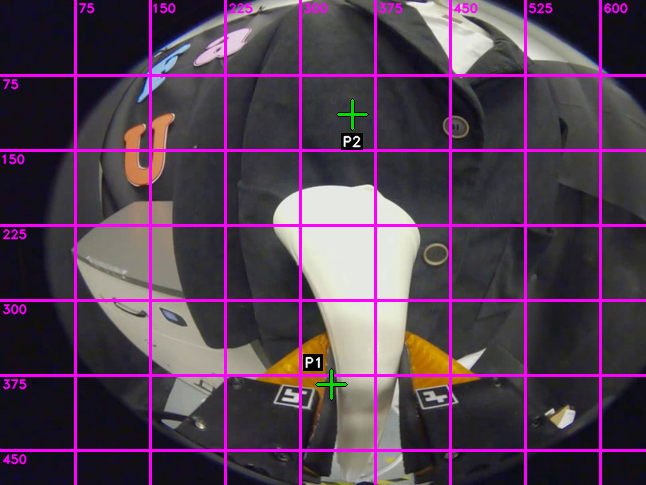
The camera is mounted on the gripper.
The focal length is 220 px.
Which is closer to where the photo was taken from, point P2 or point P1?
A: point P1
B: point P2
A
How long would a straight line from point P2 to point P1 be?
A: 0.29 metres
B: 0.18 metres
B
